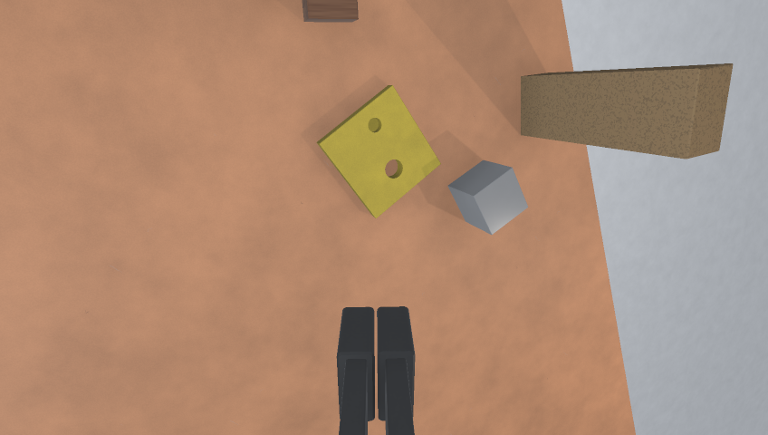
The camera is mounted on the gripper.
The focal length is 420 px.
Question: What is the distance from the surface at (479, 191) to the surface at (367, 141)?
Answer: 4.2in

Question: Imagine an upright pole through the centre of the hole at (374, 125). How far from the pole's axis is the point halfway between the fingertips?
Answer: 3.8in

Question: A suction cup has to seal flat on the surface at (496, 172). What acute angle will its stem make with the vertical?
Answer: 89 degrees

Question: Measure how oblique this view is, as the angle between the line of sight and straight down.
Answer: 27 degrees

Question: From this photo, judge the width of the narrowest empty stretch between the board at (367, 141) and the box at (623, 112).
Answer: 3.8in

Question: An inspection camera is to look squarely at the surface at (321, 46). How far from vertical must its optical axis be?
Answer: 0 degrees

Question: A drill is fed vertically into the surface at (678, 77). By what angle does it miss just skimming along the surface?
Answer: 0 degrees

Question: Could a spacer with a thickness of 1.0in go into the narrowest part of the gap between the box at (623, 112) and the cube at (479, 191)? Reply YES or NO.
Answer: YES

